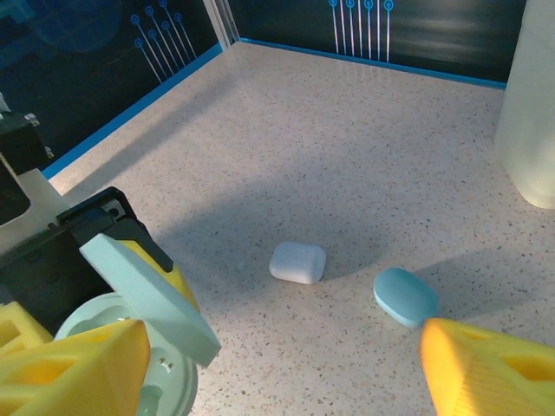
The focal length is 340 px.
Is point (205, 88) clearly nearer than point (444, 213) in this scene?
No

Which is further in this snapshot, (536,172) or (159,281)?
(536,172)

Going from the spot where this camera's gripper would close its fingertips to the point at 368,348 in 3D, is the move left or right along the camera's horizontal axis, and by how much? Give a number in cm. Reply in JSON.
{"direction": "right", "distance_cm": 8.0}

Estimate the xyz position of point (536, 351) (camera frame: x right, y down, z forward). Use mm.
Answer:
(54, 29, 71)

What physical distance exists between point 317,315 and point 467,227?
18.4cm

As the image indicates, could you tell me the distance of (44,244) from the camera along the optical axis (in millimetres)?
155

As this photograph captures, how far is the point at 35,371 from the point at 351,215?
0.36 m

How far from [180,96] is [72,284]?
611mm

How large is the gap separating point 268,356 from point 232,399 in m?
0.05

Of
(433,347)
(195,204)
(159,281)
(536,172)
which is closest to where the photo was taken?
(433,347)

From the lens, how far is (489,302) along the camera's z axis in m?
0.31

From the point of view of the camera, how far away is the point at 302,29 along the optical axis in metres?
0.69

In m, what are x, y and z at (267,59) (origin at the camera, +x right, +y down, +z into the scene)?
(-0.024, -0.320, 0.711)

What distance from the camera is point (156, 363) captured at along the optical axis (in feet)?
0.37

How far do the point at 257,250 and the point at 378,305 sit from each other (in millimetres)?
153

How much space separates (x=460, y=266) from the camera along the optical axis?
13.15 inches

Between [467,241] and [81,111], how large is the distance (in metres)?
0.72

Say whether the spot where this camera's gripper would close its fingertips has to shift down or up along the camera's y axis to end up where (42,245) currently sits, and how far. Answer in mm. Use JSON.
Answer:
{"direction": "up", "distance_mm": 19}

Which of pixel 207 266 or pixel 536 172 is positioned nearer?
pixel 536 172

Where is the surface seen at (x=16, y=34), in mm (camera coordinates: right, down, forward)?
(-442, -298, 566)

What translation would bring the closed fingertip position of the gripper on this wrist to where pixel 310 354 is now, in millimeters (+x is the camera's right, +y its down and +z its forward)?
(28, 100, 225)

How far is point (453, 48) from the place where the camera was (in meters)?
0.52

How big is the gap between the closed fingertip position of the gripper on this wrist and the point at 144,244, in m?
0.09

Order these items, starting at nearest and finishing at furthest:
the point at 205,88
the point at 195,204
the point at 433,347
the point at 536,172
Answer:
the point at 433,347, the point at 536,172, the point at 195,204, the point at 205,88

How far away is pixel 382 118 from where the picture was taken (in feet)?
1.65

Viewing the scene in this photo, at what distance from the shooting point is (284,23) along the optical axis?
0.71 meters

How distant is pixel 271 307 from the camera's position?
14.09 inches
